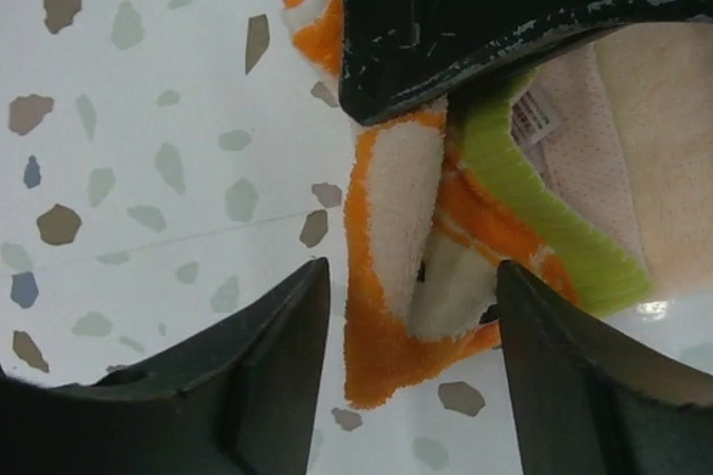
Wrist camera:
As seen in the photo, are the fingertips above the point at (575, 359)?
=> Yes.
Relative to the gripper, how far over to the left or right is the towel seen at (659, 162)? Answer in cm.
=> 7.0 centimeters right.
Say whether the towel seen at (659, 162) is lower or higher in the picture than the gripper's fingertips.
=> Higher.
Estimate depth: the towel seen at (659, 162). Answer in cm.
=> 16.0 centimeters.
